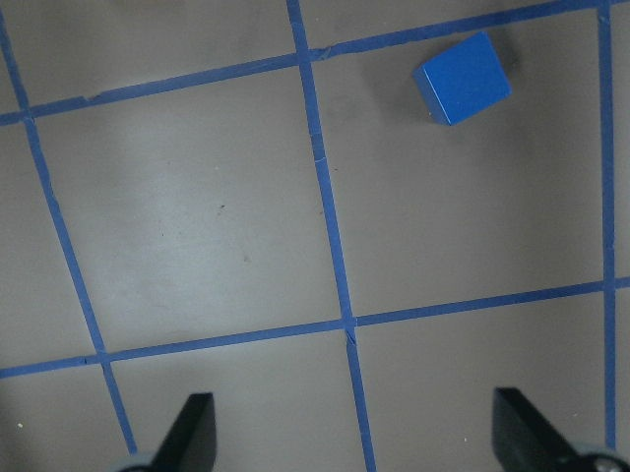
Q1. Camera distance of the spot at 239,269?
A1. 42.3 centimeters

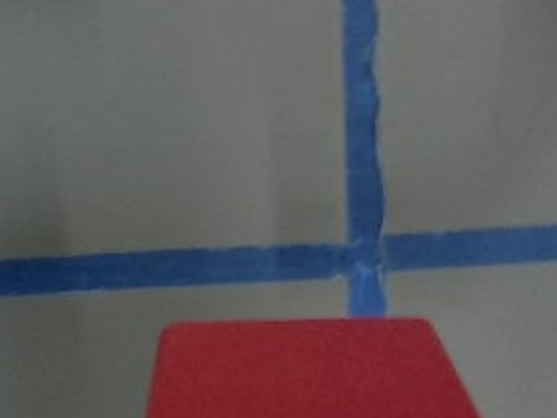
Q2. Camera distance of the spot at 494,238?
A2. 24.0 centimeters

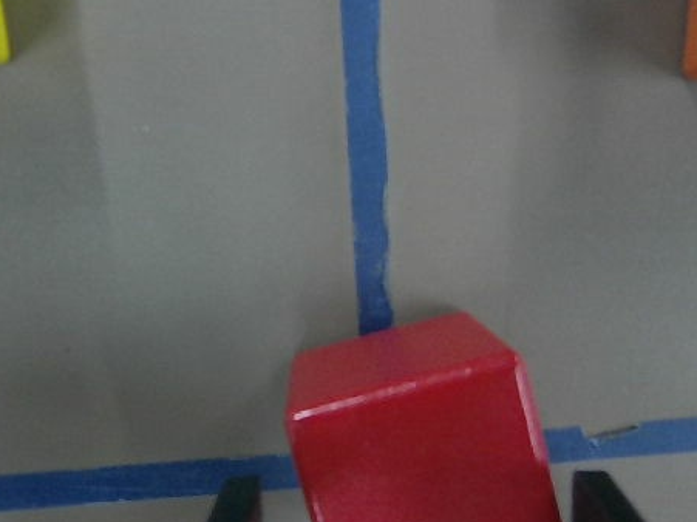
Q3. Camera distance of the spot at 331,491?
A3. 14.4 centimeters

